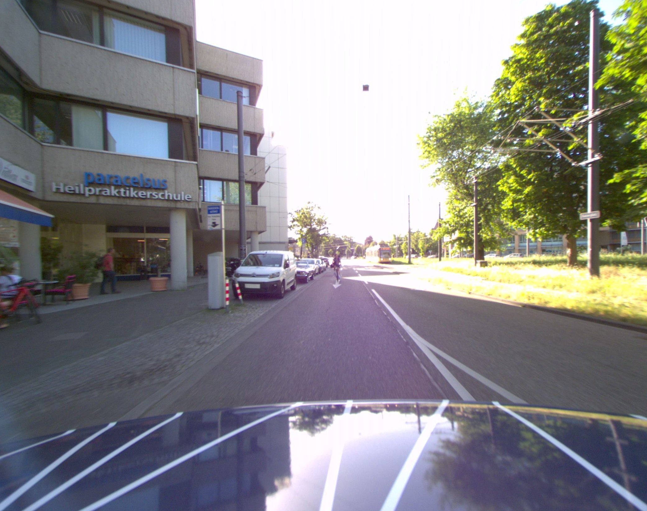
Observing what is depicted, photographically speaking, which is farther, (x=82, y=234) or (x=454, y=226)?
(x=454, y=226)

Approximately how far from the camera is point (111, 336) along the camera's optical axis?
6.51 meters

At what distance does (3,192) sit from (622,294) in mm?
19843

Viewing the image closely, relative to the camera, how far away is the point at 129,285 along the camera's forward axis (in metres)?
16.5

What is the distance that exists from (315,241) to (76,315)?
53.8 metres

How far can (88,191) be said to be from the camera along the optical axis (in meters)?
11.4

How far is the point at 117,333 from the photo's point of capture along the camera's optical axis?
6600mm

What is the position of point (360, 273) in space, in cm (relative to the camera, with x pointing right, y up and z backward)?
(346, -162, -2477)

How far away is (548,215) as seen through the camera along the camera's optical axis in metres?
14.9

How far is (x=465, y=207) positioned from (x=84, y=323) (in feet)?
90.5

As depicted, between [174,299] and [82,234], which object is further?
[82,234]

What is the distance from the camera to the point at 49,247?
40.2ft

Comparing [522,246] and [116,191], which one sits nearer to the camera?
[116,191]

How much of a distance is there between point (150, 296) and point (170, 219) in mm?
4818

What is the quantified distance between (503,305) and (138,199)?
13816 mm

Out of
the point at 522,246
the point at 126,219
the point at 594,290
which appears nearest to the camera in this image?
the point at 594,290

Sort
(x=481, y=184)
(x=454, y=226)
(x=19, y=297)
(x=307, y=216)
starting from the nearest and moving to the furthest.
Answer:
(x=19, y=297), (x=481, y=184), (x=454, y=226), (x=307, y=216)

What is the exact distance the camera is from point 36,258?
37.7ft

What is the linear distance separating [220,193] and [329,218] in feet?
134

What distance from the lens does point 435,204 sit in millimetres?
30769

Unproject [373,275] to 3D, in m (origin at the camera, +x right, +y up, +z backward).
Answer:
(4.27, -1.63, -22.81)

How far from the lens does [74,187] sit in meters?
11.2

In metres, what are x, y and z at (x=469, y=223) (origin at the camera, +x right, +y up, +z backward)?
(13.72, 2.95, -25.19)
